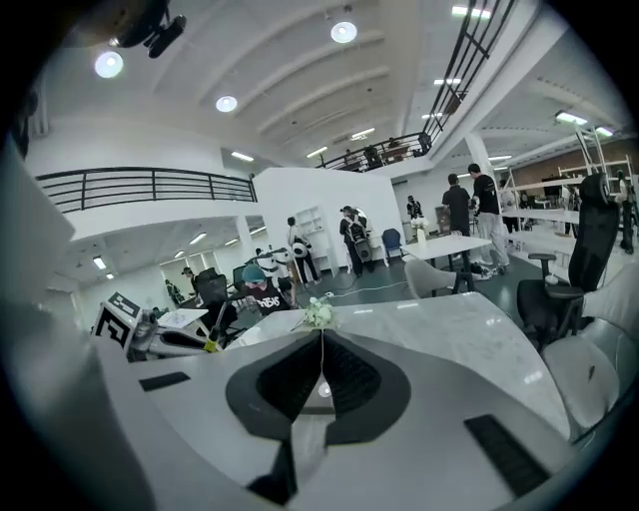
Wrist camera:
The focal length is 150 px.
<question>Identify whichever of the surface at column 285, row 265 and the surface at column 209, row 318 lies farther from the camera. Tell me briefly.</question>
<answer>The surface at column 285, row 265 is the farther one.</answer>
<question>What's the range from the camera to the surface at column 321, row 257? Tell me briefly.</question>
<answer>14.1 feet.</answer>
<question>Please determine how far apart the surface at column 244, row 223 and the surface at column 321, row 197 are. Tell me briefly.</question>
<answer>Somewhere around 7.7 feet.</answer>
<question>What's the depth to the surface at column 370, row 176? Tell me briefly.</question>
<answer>It's 11.6 feet away.</answer>
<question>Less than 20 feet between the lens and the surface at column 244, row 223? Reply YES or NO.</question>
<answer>YES</answer>
